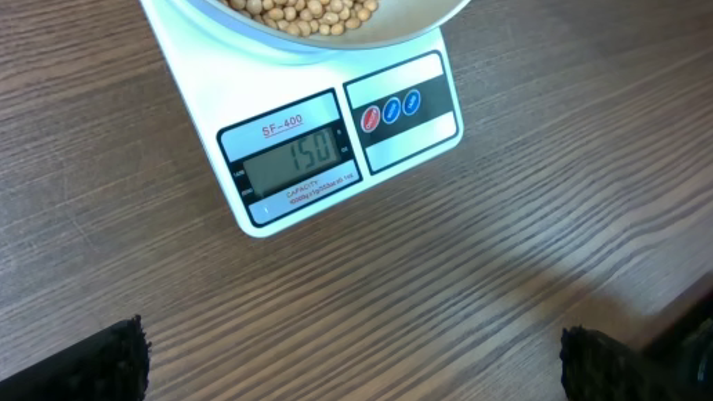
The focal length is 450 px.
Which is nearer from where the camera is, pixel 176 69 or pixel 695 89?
pixel 176 69

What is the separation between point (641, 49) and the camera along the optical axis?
0.368 meters

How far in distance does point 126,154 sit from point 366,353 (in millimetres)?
183

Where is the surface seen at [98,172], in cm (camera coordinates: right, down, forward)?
(-12.7, -1.4, 22.2)

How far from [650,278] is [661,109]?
15.1 cm

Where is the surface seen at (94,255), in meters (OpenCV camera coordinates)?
(-0.130, 0.027, 0.224)

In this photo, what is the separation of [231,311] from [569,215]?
262mm

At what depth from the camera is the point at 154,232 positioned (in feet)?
0.767

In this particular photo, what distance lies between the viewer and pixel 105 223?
0.737 ft

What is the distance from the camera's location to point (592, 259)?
364 mm

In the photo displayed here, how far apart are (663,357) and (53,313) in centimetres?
46.1

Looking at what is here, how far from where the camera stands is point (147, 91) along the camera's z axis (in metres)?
0.227

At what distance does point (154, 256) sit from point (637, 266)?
0.385 m

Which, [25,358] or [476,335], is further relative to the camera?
[476,335]

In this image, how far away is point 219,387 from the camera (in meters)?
0.254

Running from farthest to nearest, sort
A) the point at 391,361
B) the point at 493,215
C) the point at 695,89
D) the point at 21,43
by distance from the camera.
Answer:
the point at 695,89
the point at 493,215
the point at 391,361
the point at 21,43

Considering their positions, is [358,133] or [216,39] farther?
[358,133]

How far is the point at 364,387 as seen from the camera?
0.955 ft

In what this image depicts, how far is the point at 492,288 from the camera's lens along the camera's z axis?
325mm

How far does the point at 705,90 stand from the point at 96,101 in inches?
19.52

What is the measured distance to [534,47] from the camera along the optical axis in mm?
323

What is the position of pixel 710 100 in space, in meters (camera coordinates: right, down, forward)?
(0.337, -0.095, 0.412)

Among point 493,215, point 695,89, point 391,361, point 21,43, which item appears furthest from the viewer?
point 695,89
